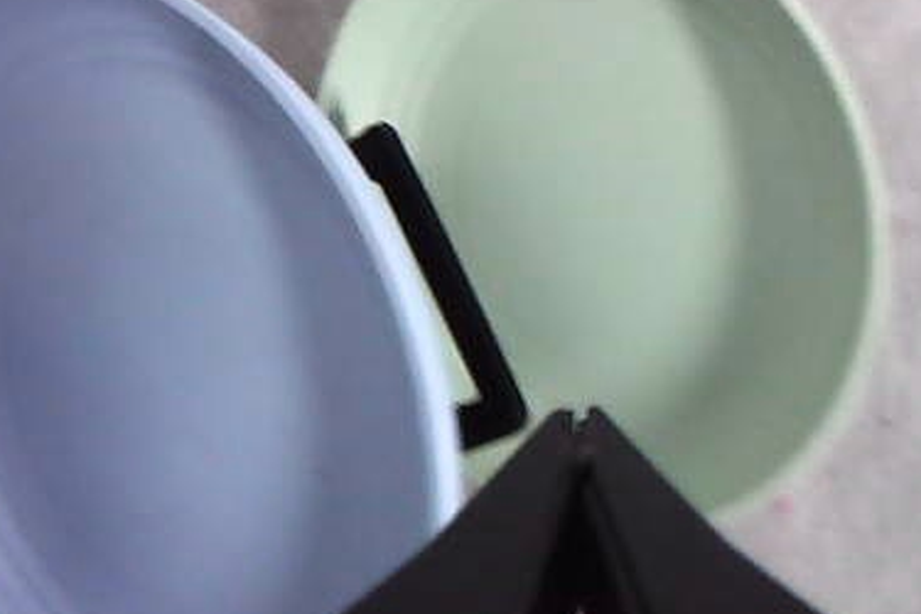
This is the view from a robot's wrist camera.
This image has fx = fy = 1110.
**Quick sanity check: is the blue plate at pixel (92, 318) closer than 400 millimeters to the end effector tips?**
yes

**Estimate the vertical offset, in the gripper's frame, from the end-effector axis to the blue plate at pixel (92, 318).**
down: 44 millimeters

